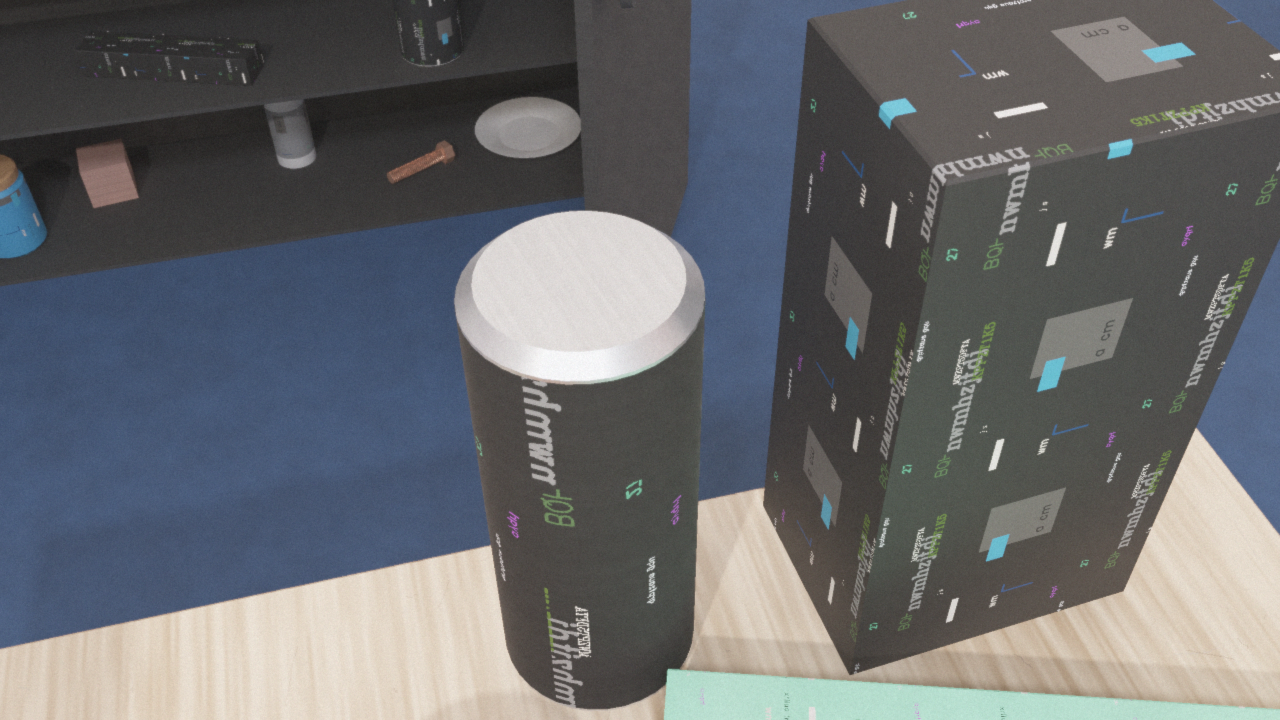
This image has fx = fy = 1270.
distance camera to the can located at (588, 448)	264 mm
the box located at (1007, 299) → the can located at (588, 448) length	91 mm
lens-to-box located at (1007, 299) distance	260 mm
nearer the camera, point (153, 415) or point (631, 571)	point (631, 571)
